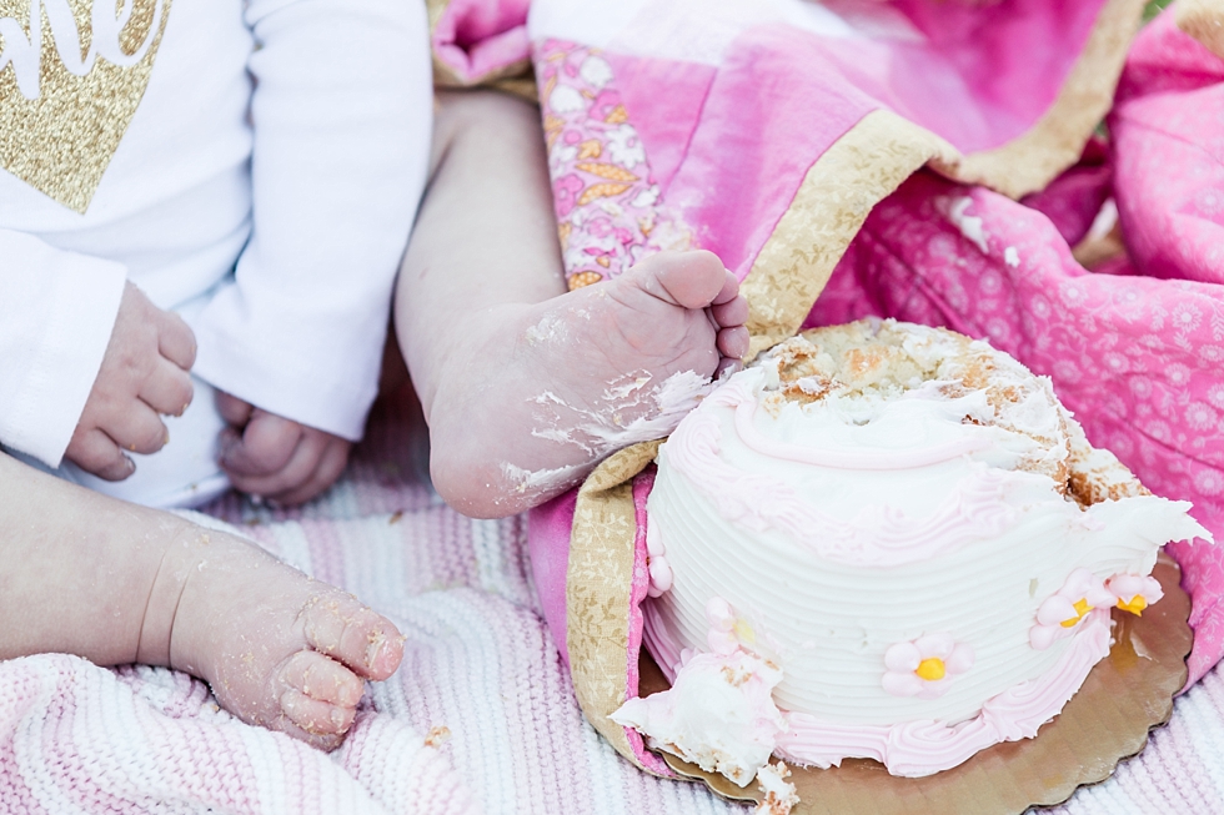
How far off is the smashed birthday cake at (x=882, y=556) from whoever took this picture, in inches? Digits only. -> 18.4
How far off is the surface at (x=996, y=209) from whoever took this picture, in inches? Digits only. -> 23.5
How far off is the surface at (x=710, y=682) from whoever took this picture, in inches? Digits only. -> 19.2
